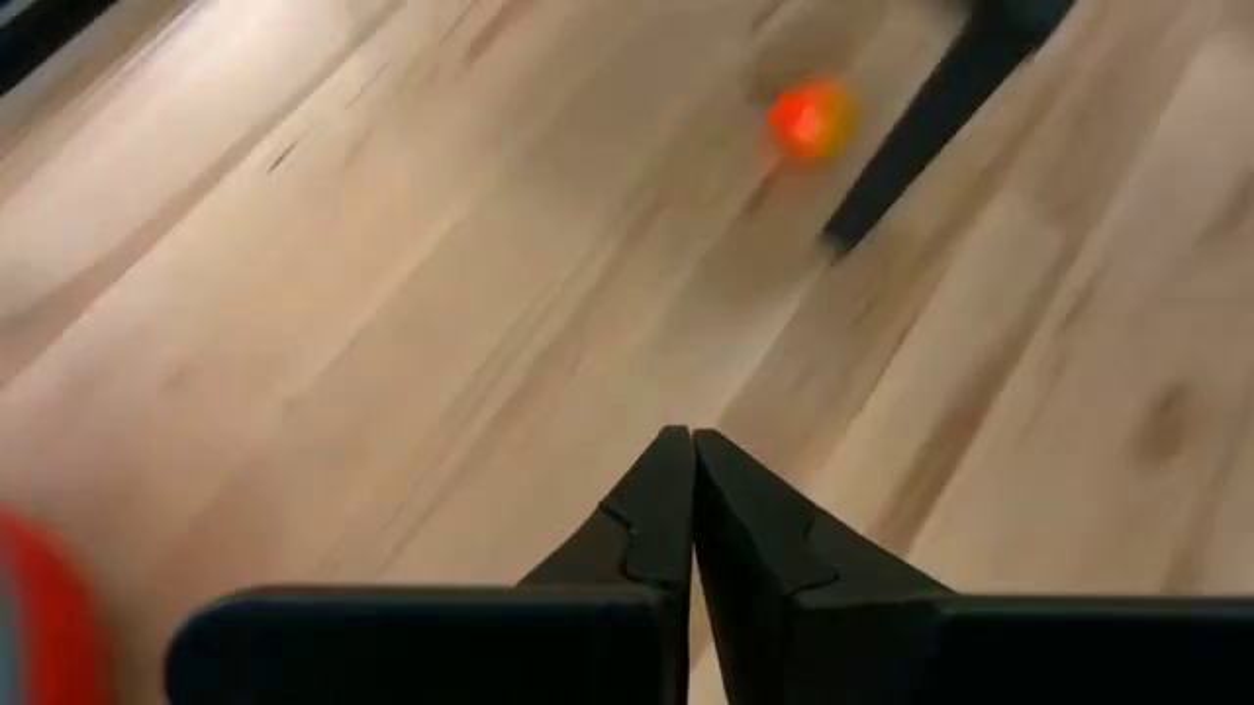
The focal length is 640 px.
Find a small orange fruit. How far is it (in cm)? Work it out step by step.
Location: (808, 120)
Opposite edges: (770, 132), (854, 111)
Span in the image = √((854 − 770)² + (132 − 111)²) = 87 px
Physical span ≈ 3.5 cm
Distance from the camera = focal length × physical span / span in the image = 640 × 3.5 / 87 = 25.7 cm
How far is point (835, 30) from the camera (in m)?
0.30
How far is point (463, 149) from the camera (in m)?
0.27
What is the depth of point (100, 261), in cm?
25.0
